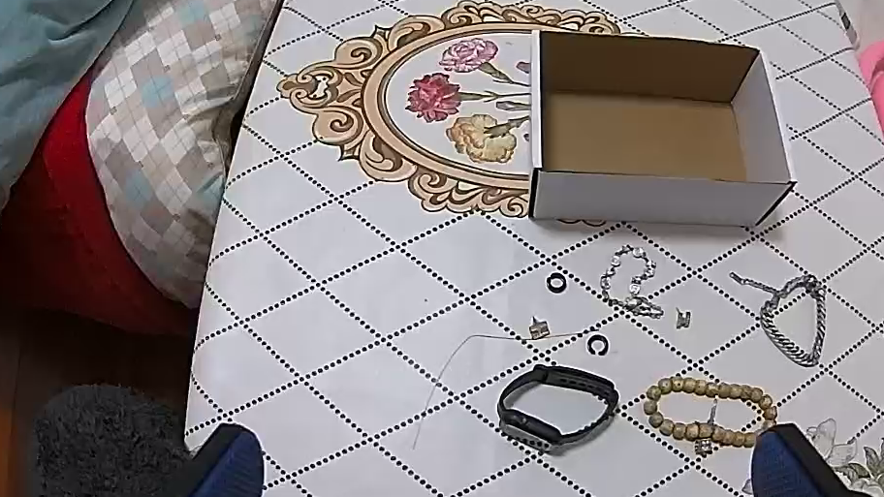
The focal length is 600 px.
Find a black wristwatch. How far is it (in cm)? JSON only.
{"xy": [517, 424], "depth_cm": 36.6}
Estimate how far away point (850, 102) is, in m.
0.478
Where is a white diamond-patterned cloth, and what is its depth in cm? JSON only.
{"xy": [377, 293], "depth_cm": 40.5}
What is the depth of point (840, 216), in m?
0.434
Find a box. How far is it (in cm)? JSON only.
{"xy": [641, 127], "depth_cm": 45.6}
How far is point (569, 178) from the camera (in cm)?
37.2
